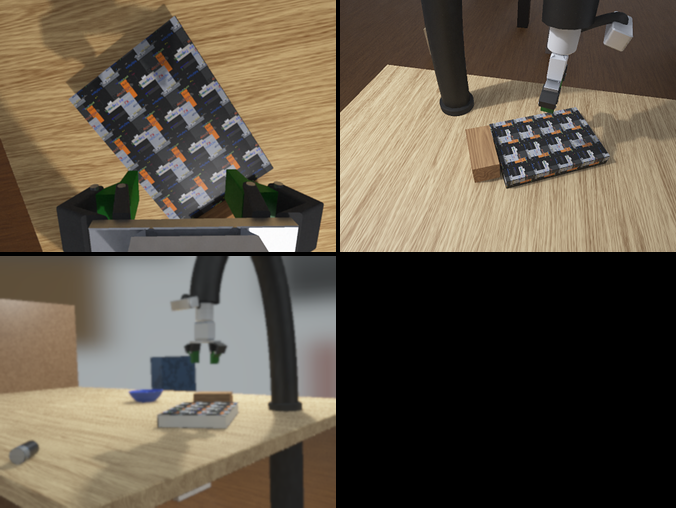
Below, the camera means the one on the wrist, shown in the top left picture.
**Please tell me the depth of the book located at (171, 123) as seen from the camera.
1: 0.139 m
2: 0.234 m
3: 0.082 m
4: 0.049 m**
2: 0.234 m

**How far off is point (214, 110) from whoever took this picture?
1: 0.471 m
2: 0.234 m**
2: 0.234 m

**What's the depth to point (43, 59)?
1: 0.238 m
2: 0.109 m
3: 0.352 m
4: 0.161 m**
1: 0.238 m

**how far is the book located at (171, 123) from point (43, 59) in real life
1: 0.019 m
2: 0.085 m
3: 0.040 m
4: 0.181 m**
4: 0.181 m

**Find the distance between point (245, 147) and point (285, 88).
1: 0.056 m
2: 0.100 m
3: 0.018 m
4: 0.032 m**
2: 0.100 m

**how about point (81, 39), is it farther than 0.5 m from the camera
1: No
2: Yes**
1: No

